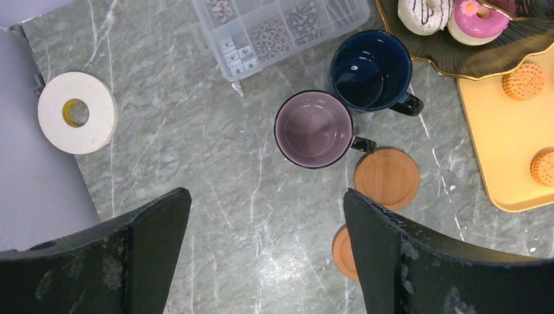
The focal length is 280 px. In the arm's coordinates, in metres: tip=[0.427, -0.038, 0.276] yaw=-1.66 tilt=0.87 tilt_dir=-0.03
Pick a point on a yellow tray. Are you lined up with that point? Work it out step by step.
Yellow tray: at (510, 123)
Spot straight below the gripper: (284, 166)
Gap right in the picture ≈ 0.309 m
Gap up in the picture ≈ 0.063 m
Picture right, in the arm's axes = (cos(yaw), sin(yaw)) = (cos(-1.66), sin(-1.66)) = (-0.089, -0.996)
Picture up, in the arm's axes = (-sin(yaw), cos(yaw)) = (0.996, -0.089)
Move = gap right * picture right + gap up * picture up = 0.309 * (-0.089, -0.996) + 0.063 * (0.996, -0.089) = (0.035, -0.313) m
Goal = tip + move = (0.427, -0.038) + (0.035, -0.313) = (0.462, -0.351) m
Length of the move = sqrt(0.035^2 + (-0.313)^2) = 0.315 m
Lined up (within 0.02 m)? 0.315 >= 0.02, so no
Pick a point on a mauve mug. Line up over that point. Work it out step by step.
Mauve mug: at (314, 123)
Spot straight below the gripper: (284, 166)
Gap right in the picture ≈ 0.042 m
Gap up in the picture ≈ 0.061 m
Picture right, in the arm's axes = (cos(yaw), sin(yaw)) = (cos(-1.66), sin(-1.66)) = (-0.089, -0.996)
Picture up, in the arm's axes = (-sin(yaw), cos(yaw)) = (0.996, -0.089)
Move = gap right * picture right + gap up * picture up = 0.042 * (-0.089, -0.996) + 0.061 * (0.996, -0.089) = (0.057, -0.047) m
Goal = tip + move = (0.427, -0.038) + (0.057, -0.047) = (0.484, -0.085) m
Length of the move = sqrt(0.057^2 + (-0.047)^2) = 0.074 m
Lined up before the move (within 0.02 m)? 0.074 >= 0.02, so no
